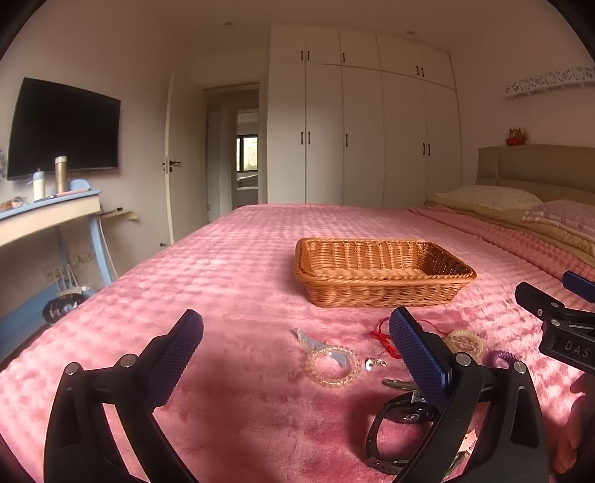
Who is nearer to the camera, the spot at (x=122, y=146) or the black watch at pixel (x=396, y=423)?
A. the black watch at pixel (x=396, y=423)
B. the spot at (x=122, y=146)
Answer: A
what depth is the spot at (x=371, y=300) at
A. 8 in
B. 12 in
C. 5 in
D. 3 in
Answer: B
Compared with the spot at (x=296, y=272), is the small silver charm at pixel (x=374, y=363) closer to the camera?
A. Yes
B. No
Answer: A
Depth ordering question: the spot at (x=182, y=84) in front of the spot at (x=247, y=186) relative to the camera?
A. Yes
B. No
Answer: A
Next, the distance between the small silver charm at pixel (x=374, y=363) and the black watch at pixel (x=396, y=423).
A. 3 in
B. 6 in
Answer: A
